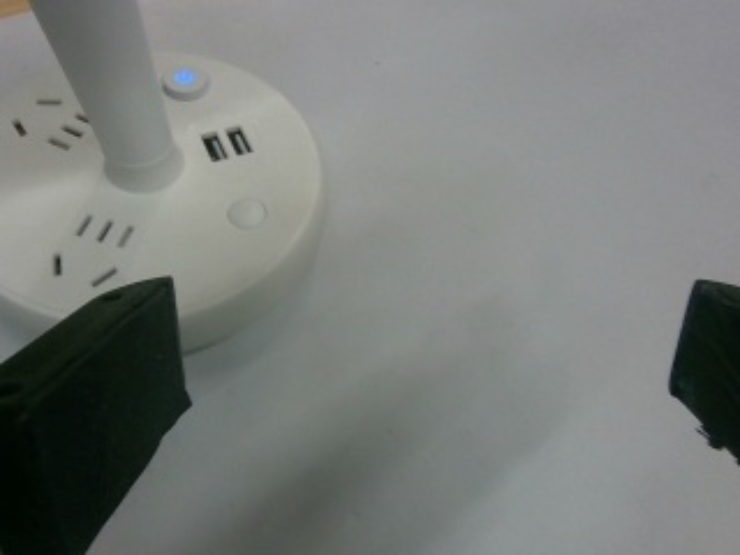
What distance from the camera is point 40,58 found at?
0.726 feet

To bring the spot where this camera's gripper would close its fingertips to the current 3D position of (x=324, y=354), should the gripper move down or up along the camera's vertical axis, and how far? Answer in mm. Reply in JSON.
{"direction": "down", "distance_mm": 19}

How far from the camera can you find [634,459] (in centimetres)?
17.1

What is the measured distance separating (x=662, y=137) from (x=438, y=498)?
21.6 centimetres

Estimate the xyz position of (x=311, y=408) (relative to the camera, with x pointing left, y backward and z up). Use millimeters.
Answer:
(19, -165, -43)

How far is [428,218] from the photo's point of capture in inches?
8.21

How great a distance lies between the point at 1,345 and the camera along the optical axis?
0.162 meters

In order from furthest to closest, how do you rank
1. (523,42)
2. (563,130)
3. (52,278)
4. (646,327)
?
(523,42) → (563,130) → (646,327) → (52,278)

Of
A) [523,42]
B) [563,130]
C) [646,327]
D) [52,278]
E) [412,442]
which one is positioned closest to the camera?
[52,278]

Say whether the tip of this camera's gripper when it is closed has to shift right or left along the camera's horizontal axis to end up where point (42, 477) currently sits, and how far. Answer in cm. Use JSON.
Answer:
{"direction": "left", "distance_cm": 4.9}

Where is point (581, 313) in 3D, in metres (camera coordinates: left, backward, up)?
(-0.084, -0.197, -0.014)

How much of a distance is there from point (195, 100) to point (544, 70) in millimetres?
185

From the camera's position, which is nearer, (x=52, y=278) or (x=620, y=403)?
(x=52, y=278)

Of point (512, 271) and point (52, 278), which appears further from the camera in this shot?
point (512, 271)

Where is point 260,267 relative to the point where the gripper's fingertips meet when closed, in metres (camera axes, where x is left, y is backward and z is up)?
(0.045, -0.041, 0.011)

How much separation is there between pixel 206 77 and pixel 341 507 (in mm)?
157

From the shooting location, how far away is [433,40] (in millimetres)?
266

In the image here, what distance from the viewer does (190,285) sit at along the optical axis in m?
0.148

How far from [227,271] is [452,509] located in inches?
3.97

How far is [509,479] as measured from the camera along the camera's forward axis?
162 millimetres

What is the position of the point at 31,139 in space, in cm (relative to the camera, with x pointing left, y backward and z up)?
(11.0, -16.3, 4.5)

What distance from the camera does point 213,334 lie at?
0.159 meters

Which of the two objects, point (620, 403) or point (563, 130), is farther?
point (563, 130)

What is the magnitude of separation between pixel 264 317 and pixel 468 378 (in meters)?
0.075

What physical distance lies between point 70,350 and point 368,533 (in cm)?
11.4

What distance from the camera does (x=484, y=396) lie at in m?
0.175

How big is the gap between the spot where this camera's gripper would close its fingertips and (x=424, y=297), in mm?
78
